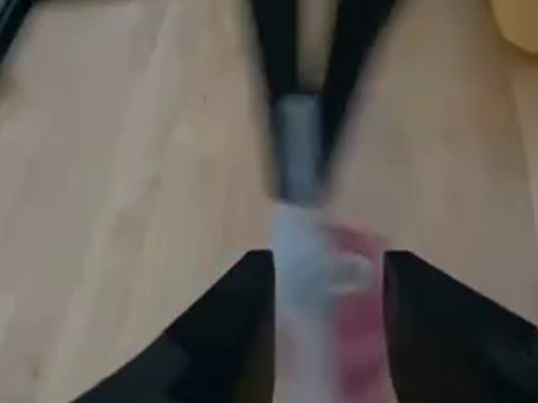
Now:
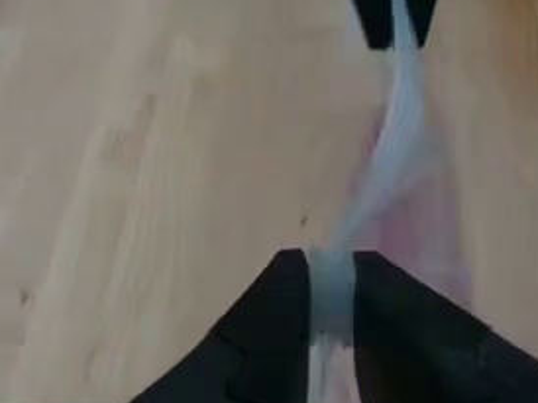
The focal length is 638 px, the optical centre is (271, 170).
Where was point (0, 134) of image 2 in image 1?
[17, 218]
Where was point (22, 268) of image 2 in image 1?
[34, 345]
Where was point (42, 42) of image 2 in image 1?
[57, 130]
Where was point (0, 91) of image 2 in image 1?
[19, 177]
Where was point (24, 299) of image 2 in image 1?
[35, 375]
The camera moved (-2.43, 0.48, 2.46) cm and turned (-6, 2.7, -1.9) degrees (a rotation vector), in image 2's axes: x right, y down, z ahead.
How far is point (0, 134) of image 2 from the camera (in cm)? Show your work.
Match in image 1: (17, 218)
Lens distortion: small
Without the rotation = (17, 218) rotated by (6, -2.7, 1.9) degrees = (-18, 142)
Parallax in x = -18 - 0 = -18 px
Pixels from centre = -18 - 271 = -289 px
Depth = (focal length · move right - pixels from centre · move ahead) / parallax = (638 · (-2.43) - (-289) · 2.46) / (-18) = (-1550.34 - (-710.94)) / (-18) = -839.4 / (-18) = 46.6 cm
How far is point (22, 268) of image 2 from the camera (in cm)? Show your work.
Match in image 1: (34, 345)
Lens distortion: small
Without the rotation = (34, 345) rotated by (6, -2.7, 1.9) degrees = (0, 269)
Parallax in x = 0 - 22 = -22 px
Pixels from centre = 0 - 271 = -271 px
Depth = (focal length · move right - pixels from centre · move ahead) / parallax = (638 · (-2.43) - (-271) · 2.46) / (-22) = (-1550.34 - (-666.66)) / (-22) = -883.68 / (-22) = 40.2 cm
